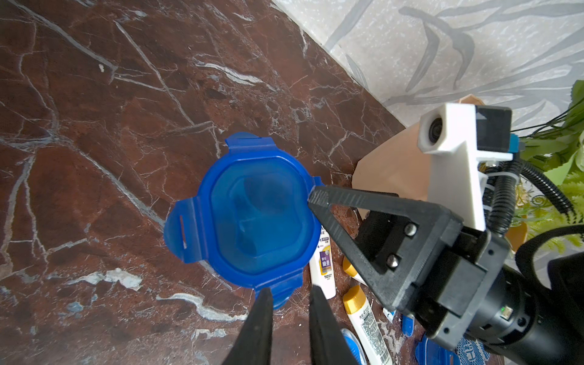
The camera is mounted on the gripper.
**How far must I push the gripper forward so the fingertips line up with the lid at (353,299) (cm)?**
14 centimetres

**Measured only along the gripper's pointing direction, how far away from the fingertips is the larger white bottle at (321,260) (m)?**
0.15 metres

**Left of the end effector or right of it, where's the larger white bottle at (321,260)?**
right

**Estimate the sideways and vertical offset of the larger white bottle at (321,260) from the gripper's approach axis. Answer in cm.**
4 centimetres to the right; 14 centimetres down

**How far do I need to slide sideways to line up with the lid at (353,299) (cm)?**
10 centimetres to the right

